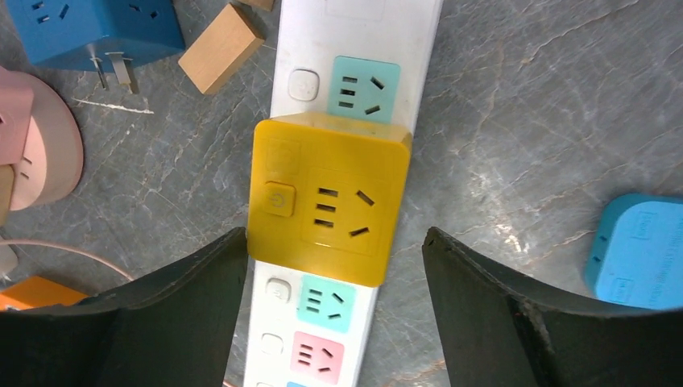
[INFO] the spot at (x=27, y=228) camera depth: 11.9 inches
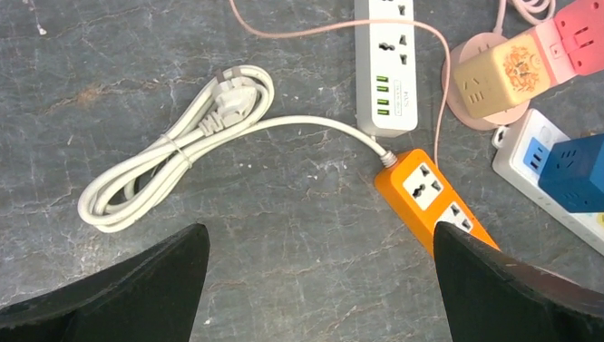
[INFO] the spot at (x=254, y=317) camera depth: 12.9 inches
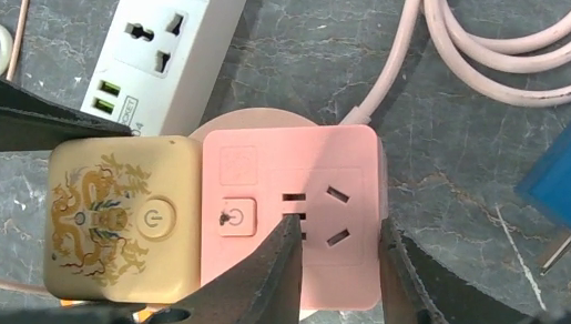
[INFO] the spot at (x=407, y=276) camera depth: 3.6 inches
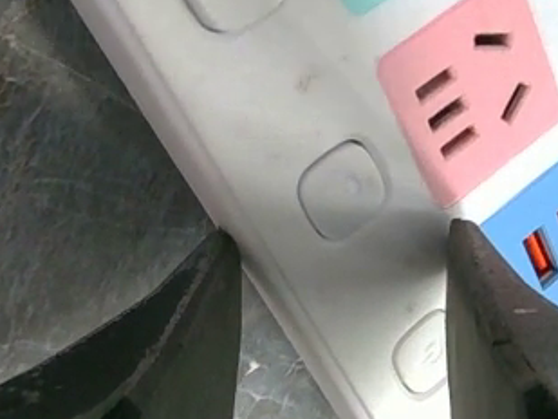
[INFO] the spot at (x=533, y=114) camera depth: 5.7 inches
